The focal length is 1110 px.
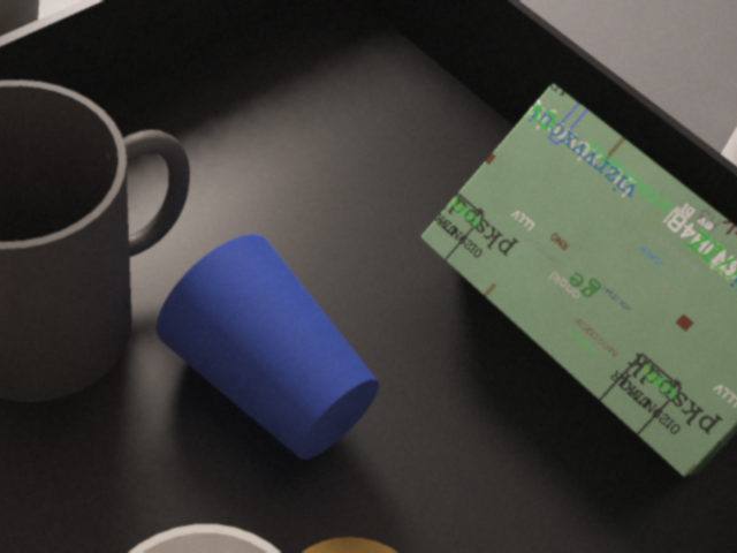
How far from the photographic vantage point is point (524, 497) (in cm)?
50.6

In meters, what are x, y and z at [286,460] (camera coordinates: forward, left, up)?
(0.499, 0.037, -0.083)

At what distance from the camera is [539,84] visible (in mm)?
614

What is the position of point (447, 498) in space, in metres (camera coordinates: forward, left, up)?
(0.500, -0.035, -0.099)

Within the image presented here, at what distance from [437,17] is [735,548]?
33.3 cm

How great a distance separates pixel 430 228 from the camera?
0.525 m

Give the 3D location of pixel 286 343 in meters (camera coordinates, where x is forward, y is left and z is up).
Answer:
(0.464, 0.034, -0.028)

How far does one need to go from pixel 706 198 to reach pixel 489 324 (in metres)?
0.127

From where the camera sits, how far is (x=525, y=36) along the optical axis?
604 millimetres

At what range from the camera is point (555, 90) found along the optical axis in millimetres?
512

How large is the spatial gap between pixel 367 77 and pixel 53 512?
31.4cm

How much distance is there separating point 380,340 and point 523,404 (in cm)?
7.5

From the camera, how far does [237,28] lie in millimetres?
650

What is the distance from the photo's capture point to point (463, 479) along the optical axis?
0.507m

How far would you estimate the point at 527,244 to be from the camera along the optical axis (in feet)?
1.664

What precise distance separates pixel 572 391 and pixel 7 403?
26.6cm

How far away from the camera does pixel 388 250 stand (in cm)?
57.9

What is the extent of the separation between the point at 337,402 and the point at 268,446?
0.058 m
